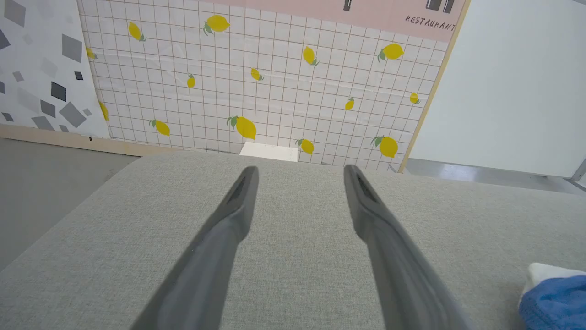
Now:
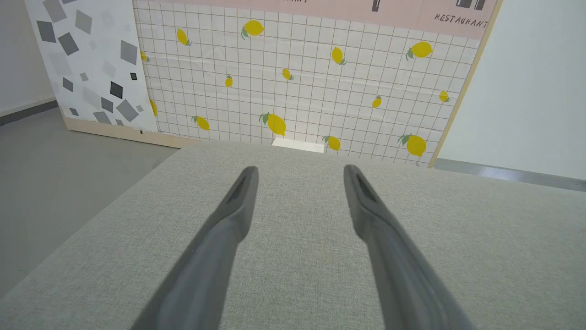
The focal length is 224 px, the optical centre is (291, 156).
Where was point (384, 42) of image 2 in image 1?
[356, 43]
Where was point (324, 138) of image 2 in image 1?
[297, 142]
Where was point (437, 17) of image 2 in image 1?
[408, 19]
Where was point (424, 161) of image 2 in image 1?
[396, 162]
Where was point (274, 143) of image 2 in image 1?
[245, 148]
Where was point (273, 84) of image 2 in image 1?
[241, 85]
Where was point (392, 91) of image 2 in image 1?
[365, 93]
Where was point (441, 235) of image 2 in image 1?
[435, 259]
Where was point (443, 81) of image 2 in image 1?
[413, 83]
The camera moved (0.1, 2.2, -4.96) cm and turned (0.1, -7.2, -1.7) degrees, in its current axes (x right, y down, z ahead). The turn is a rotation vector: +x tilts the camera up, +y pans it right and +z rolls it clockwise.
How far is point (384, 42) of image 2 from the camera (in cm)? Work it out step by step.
In image 1: (356, 43)
Lens distortion: small
Without the rotation = (356, 43) rotated by (-0.1, 7.2, 1.7) degrees = (391, 41)
Shift in x = 391 - 384 = 7 px, too small to triangulate
Depth: about 74.5 cm
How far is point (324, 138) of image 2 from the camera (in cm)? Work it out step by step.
In image 1: (297, 142)
Lens distortion: small
Without the rotation = (297, 142) rotated by (-0.1, 7.2, 1.7) degrees = (326, 143)
Shift in y = 143 - 138 = 5 px, too small to triangulate
Depth: about 94.0 cm
